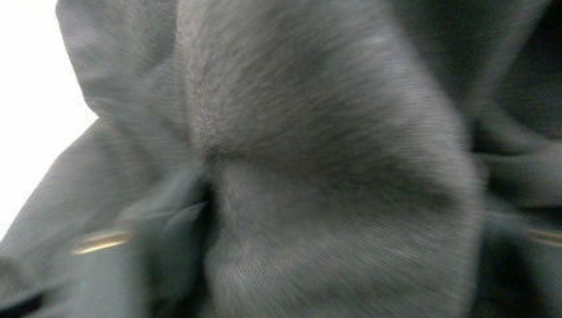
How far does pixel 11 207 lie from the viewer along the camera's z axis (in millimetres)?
154

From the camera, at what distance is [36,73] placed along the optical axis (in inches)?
8.81

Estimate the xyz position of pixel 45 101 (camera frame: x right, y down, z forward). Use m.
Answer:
(-0.172, -0.042, 0.208)

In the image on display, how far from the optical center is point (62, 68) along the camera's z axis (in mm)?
232

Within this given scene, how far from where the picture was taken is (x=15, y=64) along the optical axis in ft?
0.746

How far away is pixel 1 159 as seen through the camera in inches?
6.84

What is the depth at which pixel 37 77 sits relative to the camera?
0.726 feet

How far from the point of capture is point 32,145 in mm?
183

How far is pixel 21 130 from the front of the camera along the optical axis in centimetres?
18.9

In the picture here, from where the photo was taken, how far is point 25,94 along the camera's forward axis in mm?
209
